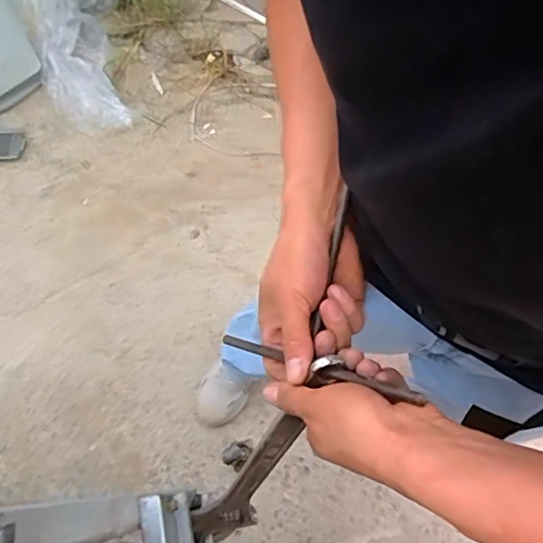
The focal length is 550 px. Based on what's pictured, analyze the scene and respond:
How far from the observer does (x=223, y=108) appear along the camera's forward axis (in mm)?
1552

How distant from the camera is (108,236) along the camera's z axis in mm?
1424

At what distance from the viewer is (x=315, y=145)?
435 mm

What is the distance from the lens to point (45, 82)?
60.17 inches

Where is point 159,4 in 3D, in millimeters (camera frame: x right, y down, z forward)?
(-340, -815, 1635)

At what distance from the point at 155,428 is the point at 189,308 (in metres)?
0.29

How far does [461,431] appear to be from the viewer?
326 millimetres

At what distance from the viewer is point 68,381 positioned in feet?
4.23

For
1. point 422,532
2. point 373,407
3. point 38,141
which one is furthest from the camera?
point 38,141

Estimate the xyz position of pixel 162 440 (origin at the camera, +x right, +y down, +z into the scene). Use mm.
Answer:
(-246, 379, 1248)

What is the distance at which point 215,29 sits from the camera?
1.63 meters

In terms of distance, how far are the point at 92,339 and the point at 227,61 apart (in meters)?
0.88

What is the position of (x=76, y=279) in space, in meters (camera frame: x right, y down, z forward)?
(-0.491, 0.019, 1.379)

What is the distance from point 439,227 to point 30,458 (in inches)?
47.05

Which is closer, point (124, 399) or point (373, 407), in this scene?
point (373, 407)

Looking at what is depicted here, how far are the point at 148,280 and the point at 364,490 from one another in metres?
0.71

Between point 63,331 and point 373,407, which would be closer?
point 373,407

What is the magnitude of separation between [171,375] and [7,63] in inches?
39.18

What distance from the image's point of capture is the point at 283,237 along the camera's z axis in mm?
425

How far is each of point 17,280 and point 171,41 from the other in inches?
32.38

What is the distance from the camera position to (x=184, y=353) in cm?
131.6

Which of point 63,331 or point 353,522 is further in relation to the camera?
point 63,331

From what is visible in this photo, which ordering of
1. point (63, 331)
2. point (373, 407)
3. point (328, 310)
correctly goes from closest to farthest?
point (373, 407), point (328, 310), point (63, 331)
